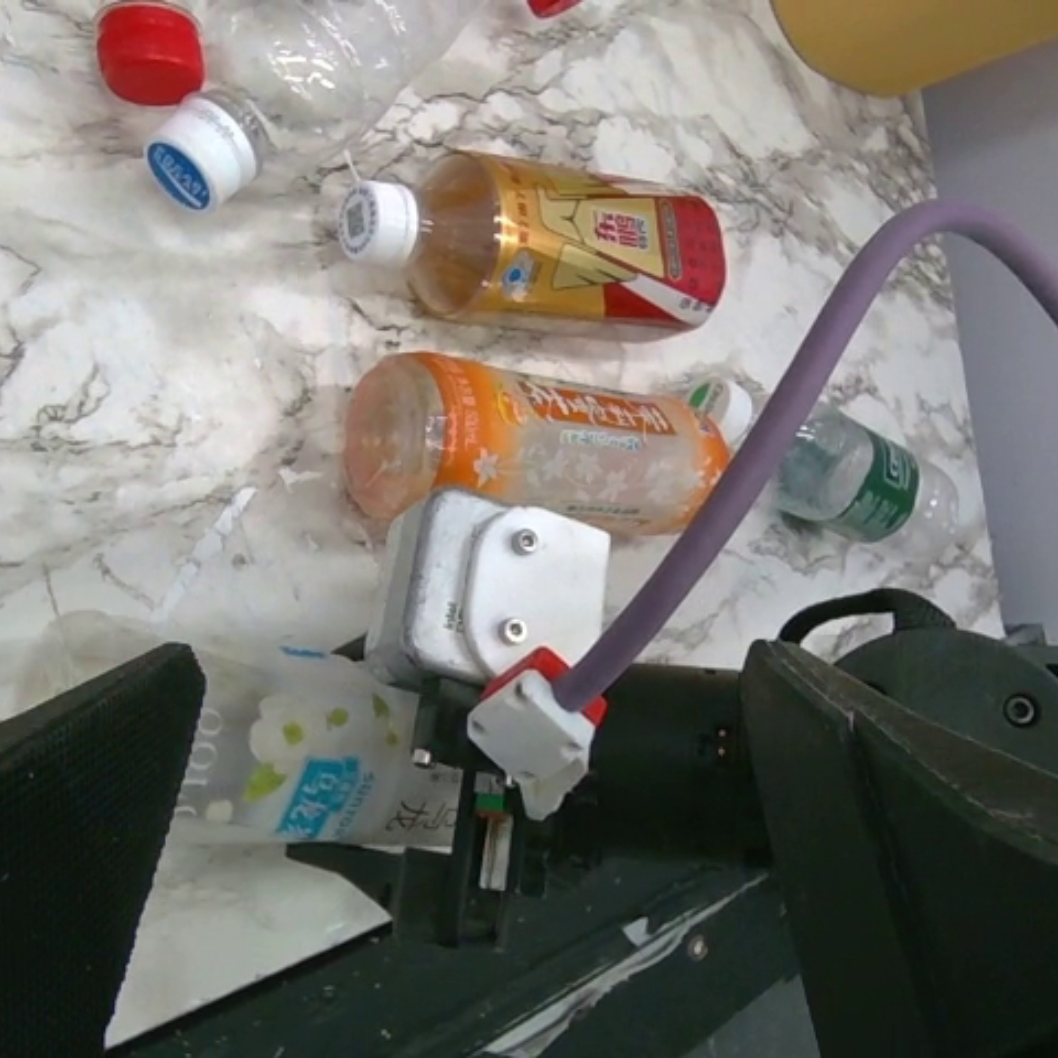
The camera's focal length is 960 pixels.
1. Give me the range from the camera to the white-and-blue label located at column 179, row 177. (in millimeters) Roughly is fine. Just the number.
310
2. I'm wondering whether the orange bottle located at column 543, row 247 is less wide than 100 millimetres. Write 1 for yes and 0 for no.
1
